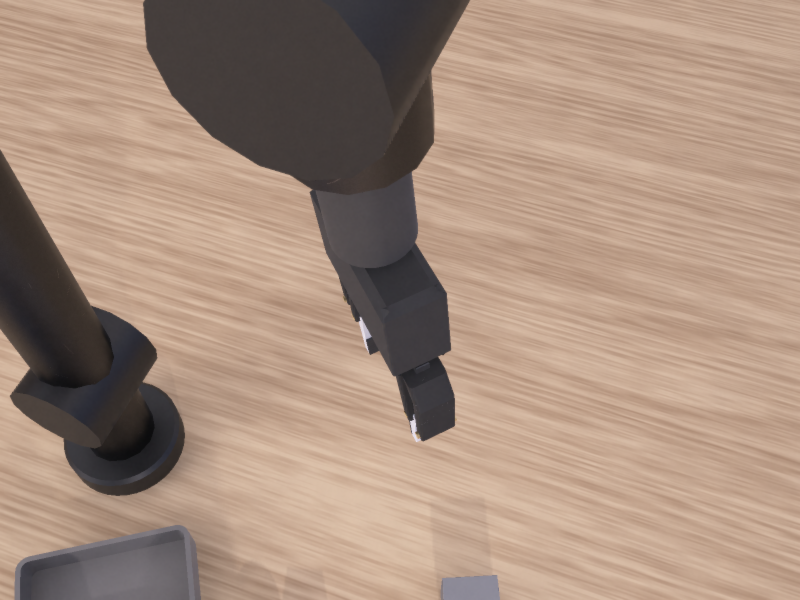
What is the distance between the camera and pixel x=125, y=542? A rough figure will do. -> ~84 centimeters.
What is the distance between the camera and pixel x=584, y=493? A rough figure will do. -> ~89 centimeters.
What is the distance between the camera and pixel x=608, y=25? A rough figure will do. -> ~130 centimeters.
What is the distance between the camera and pixel x=131, y=553? A rough figure will do. -> ~86 centimeters.
What is the distance between the camera and pixel x=454, y=85? A rough figure will do. -> ~123 centimeters.
What is the distance between the camera and pixel x=82, y=461? A rough figure will do. -> ~88 centimeters.
How long would a straight line from pixel x=454, y=85 to pixel x=773, y=343 be? A rough figure will do. -> ~55 centimeters.
